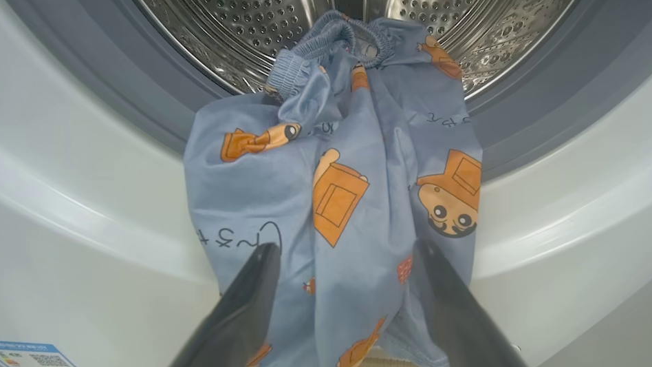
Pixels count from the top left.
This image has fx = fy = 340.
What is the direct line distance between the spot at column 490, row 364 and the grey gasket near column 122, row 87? ~17.9 cm
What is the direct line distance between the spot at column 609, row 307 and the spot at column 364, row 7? ~45.5 cm
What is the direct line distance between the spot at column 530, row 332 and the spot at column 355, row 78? ~30.1 cm
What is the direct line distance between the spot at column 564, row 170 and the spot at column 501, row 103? ~6.1 cm
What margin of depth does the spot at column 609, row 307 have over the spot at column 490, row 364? ~22.3 cm
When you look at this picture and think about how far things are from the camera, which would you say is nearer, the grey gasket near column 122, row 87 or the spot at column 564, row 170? The grey gasket near column 122, row 87
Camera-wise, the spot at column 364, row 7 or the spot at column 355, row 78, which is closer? The spot at column 355, row 78
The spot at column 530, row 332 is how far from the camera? ~31.8 cm
